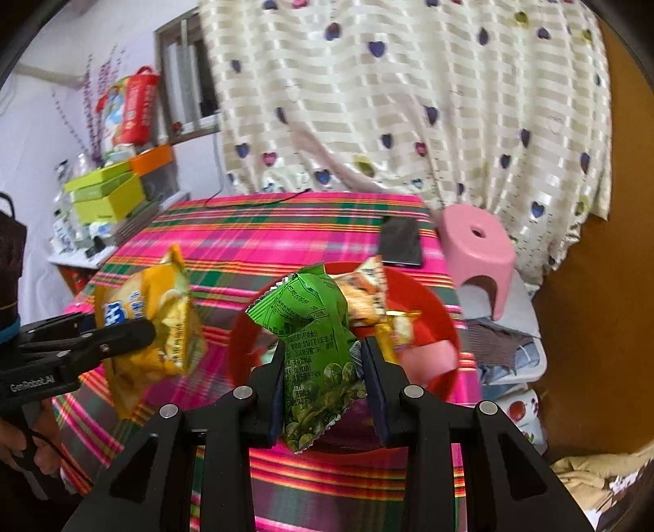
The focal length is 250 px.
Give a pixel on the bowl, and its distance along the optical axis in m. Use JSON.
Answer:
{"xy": [431, 297], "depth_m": 0.251}

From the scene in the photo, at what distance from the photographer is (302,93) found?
501mm

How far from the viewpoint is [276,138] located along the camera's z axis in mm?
665

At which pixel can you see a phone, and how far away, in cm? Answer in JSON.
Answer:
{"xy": [401, 242], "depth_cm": 41.4}

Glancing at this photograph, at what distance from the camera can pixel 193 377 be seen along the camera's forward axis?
0.801ft

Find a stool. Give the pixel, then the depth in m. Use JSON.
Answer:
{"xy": [478, 246], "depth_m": 0.501}

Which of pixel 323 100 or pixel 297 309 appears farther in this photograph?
pixel 323 100

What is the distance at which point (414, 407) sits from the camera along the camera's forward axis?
0.069 m

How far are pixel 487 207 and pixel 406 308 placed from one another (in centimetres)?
56.8

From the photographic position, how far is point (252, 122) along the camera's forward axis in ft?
2.001

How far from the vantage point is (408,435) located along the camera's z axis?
0.062m

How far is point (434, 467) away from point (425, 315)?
242 millimetres

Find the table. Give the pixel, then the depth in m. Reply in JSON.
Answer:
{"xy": [254, 229], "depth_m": 0.502}

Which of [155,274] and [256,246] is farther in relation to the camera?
[256,246]

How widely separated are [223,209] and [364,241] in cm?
39.6

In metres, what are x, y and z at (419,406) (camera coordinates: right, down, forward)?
(0.029, 0.040, 0.068)

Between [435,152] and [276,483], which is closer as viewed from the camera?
[276,483]

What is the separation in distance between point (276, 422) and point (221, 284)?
13.17 inches

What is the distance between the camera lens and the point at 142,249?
492mm

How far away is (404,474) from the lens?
6.19 inches

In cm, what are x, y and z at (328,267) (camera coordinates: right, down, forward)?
(0.3, -1.2, 29.7)
